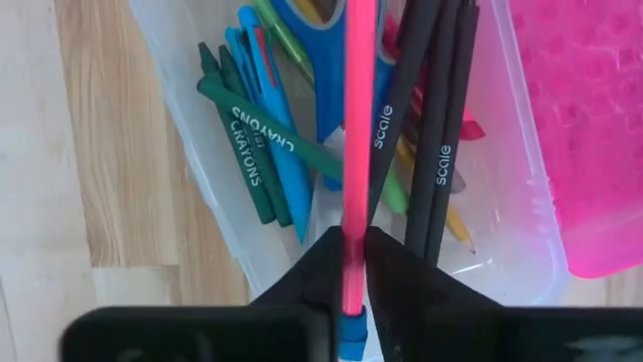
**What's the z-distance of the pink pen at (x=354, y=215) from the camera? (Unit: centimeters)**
The camera is 9.4 cm from the pink pen at (x=354, y=215).

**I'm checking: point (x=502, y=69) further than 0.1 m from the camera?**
Yes

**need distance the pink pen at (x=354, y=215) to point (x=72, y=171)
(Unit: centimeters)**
Somewhere around 14.7 cm.

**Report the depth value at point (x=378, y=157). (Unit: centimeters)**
Approximately 14.1 cm.

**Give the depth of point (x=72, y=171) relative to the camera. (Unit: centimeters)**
Around 15.9 cm.

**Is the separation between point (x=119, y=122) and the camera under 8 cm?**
No

